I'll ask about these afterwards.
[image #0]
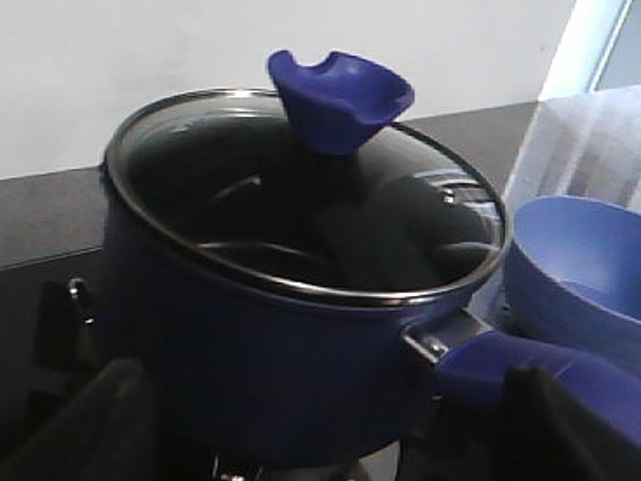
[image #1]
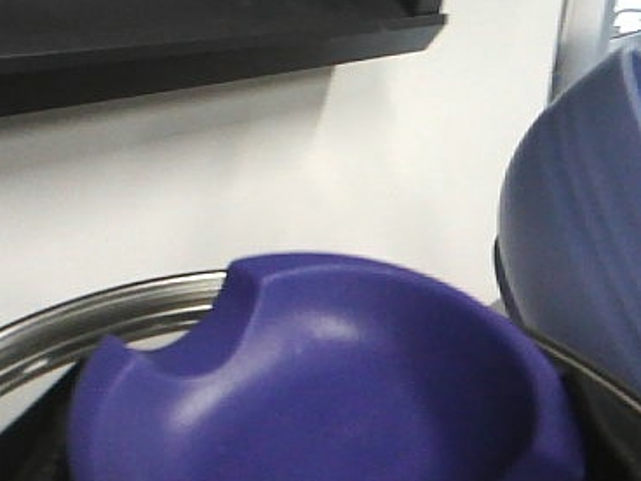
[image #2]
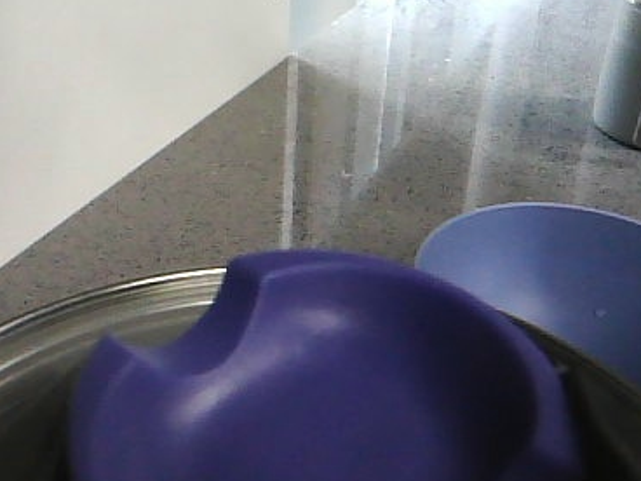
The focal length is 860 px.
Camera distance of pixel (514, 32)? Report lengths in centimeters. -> 85.7 centimeters, roughly.
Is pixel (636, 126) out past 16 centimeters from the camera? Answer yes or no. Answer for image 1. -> yes
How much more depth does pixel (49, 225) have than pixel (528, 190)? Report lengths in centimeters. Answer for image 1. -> by 11.9 centimeters
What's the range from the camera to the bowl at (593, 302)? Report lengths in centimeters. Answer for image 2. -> 44.8 centimeters or so.
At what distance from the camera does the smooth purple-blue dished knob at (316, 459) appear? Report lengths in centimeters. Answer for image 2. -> Somewhere near 10.5 centimeters.
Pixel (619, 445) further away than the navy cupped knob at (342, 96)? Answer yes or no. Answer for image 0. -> no
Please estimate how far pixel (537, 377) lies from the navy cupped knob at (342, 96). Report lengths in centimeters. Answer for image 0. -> About 24.5 centimeters.
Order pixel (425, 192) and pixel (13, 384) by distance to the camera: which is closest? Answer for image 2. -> It's pixel (13, 384).
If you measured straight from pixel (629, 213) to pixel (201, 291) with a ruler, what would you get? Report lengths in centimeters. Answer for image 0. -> About 38.0 centimeters apart.
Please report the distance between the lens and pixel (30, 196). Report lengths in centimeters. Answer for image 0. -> It's 56.0 centimeters away.
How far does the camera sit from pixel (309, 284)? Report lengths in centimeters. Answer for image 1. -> It's roughly 11.0 centimeters from the lens.
